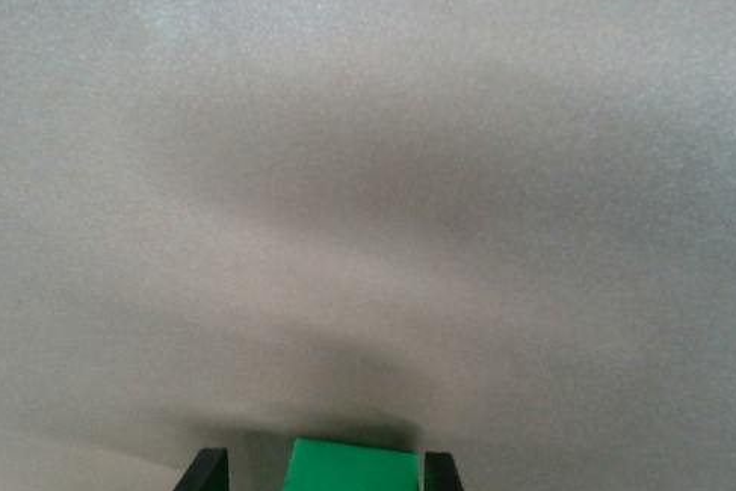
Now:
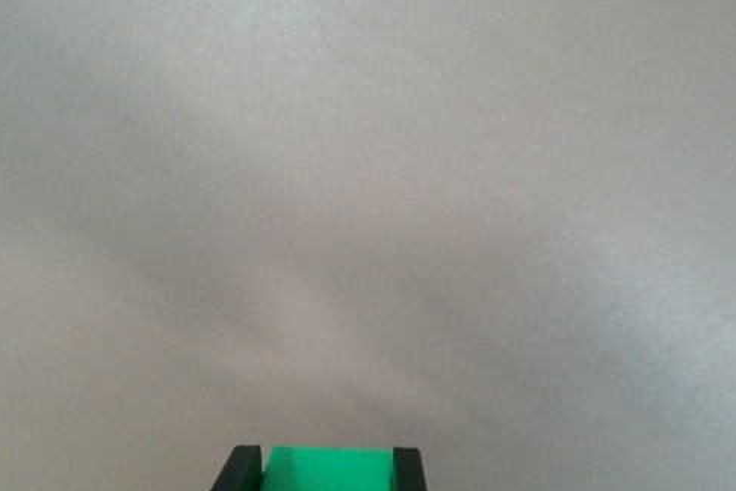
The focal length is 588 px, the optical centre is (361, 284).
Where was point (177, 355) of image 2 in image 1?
[341, 318]
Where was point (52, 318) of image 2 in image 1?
[111, 332]
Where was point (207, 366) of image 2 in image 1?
[401, 317]
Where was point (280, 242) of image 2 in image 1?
[464, 14]
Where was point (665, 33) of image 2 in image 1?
out of view
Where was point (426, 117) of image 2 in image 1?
out of view
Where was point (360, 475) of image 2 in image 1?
moved
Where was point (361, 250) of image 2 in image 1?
out of view
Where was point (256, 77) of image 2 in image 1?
out of view
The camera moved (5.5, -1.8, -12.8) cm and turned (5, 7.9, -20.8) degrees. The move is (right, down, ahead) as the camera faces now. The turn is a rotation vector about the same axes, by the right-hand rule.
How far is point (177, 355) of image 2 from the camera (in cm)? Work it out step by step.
Same point in image 1: (341, 318)
Lens distortion: small
Corrected for the turn = (341, 318) rotated by (-5, -7.9, 20.8) degrees = (240, 345)
Disparity in x = 240 - 177 = 63 px
Pixels from centre = 240 - 361 = -121 px
Depth = (focal length × move right - pixels from centre × move ahead) / disparity = (588 × 5.5 - (-121) × (-12.8)) / 63 = (3234 - 1548.8) / 63 = 1685.2 / 63 = 26.7 cm
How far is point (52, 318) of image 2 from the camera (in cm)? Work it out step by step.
Same point in image 1: (111, 332)
Lens distortion: small
Corrected for the turn = (111, 332) rotated by (-5, -7.9, 20.8) degrees = (-2, 274)
Disparity in x = -2 - 52 = -54 px
Pixels from centre = -2 - 361 = -363 px
Depth = (focal length × move right - pixels from centre × move ahead) / disparity = (588 × 5.5 - (-363) × (-12.8)) / (-54) = (3234 - 4646.4) / (-54) = -1412.4 / (-54) = 26.2 cm
